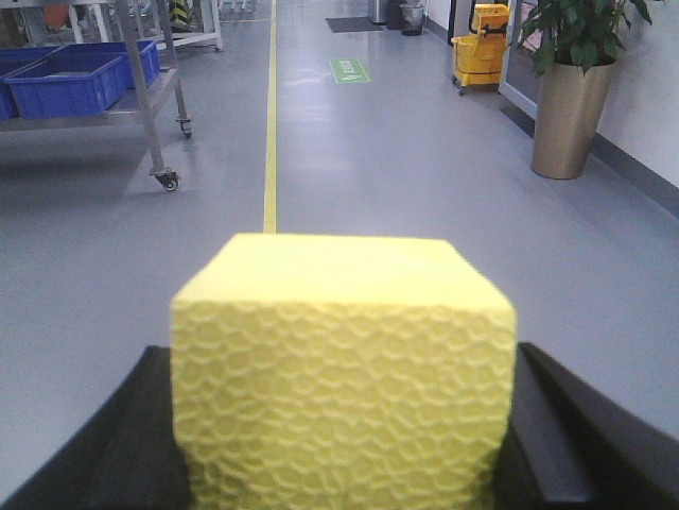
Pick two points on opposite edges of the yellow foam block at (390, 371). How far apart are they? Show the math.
Physical size ≈ 5.5 cm
Edge pixels: (171, 371), (514, 371)
Size in the image = 514 − 171 = 343 px
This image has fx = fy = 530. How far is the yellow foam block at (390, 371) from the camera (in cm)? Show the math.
Depth = focal length × physical size ÷ size in the image = 530 × 5.5 ÷ 343 = 8.5 cm
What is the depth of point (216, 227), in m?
2.184
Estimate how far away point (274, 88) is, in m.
3.816
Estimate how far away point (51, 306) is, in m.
1.761
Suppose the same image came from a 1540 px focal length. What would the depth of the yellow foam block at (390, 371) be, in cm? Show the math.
Depth = focal length × physical size ÷ size in the image = 1540 × 5.5 ÷ 343 = 24.7 cm
